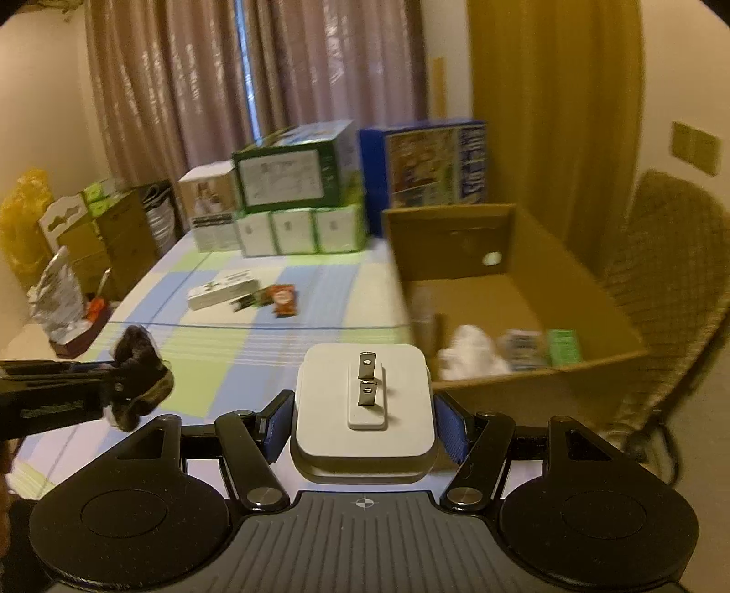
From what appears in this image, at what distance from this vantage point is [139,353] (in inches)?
7.41

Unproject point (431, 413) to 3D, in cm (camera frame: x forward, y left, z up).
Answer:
(11.9, -2.5, -3.5)

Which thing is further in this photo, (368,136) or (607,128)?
(607,128)

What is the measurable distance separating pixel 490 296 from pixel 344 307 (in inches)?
9.06

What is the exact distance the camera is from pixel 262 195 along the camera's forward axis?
0.606 m

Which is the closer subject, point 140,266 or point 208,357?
point 208,357

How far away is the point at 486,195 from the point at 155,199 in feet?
4.874

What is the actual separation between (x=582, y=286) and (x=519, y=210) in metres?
0.189

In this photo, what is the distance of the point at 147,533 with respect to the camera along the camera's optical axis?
4.0 cm

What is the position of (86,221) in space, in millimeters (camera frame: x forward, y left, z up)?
(1031, 1143, 389)

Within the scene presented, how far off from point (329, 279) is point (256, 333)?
0.542 feet

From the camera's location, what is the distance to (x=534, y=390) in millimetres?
235

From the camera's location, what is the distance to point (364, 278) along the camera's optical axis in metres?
0.588

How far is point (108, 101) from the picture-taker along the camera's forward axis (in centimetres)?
126.8

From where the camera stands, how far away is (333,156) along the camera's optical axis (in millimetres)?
549

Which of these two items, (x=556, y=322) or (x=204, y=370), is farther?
(x=204, y=370)

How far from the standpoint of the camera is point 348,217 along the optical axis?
2.014ft
